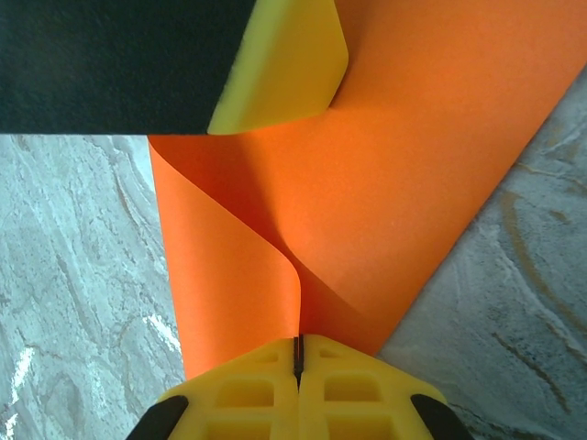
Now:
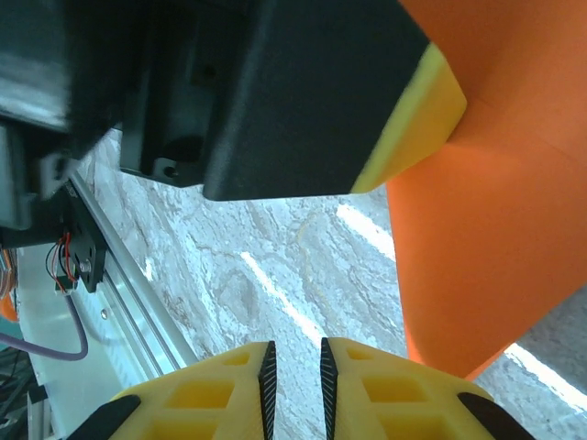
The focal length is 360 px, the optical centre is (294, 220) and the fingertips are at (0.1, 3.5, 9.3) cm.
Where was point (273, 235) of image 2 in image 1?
[98, 336]
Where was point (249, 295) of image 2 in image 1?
[75, 403]
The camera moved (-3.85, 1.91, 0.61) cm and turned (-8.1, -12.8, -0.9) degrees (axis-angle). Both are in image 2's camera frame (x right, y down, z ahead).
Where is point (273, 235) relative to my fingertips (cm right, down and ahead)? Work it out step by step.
In image 1: (98, 336)
Lens distortion: small
Without the rotation = (98, 336) rotated by (8.1, 12.8, 0.9) degrees = (196, 272)
Parallax in x = 196 - 273 = -77 px
Pixels from centre = 196 - 294 = -98 px
Depth = (focal length * move right - pixels from centre * move ahead) / parallax = (360 * (-3.85) - (-98) * 0.61) / (-77) = (-1386 - (-59.78)) / (-77) = -1326.22 / (-77) = 17.2 cm
Right of the camera = (x - centre x) * depth / focal length = (273 - 294) * 17.2 / 360 = -1.0 cm
Down from the camera = (y - centre y) * depth / focal length = (235 - 220) * 17.2 / 360 = 0.7 cm
From the fingertips = (right, down, depth) - fingertips = (-1.0, 0.7, 17.2) - (0.1, 3.5, 9.3) = (-1.1, -2.8, 7.9) cm
Would closing now pinch that exact spot? no
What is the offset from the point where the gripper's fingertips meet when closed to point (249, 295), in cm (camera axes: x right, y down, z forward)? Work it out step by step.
In image 1: (75, 403)
Lens distortion: small
Without the rotation = (75, 403) rotated by (8.1, 12.8, 0.9) degrees = (180, 326)
Parallax in x = 180 - 249 = -69 px
Pixels from centre = 180 - 294 = -114 px
Depth = (focal length * move right - pixels from centre * move ahead) / parallax = (360 * (-3.85) - (-114) * 0.61) / (-69) = (-1386 - (-69.54)) / (-69) = -1316.46 / (-69) = 19.1 cm
Right of the camera = (x - centre x) * depth / focal length = (249 - 294) * 19.1 / 360 = -2.4 cm
Down from the camera = (y - centre y) * depth / focal length = (295 - 220) * 19.1 / 360 = 4.0 cm
From the fingertips = (right, down, depth) - fingertips = (-2.4, 4.0, 19.1) - (0.1, 3.5, 9.3) = (-2.5, 0.5, 9.8) cm
Would closing now pinch that exact spot? no
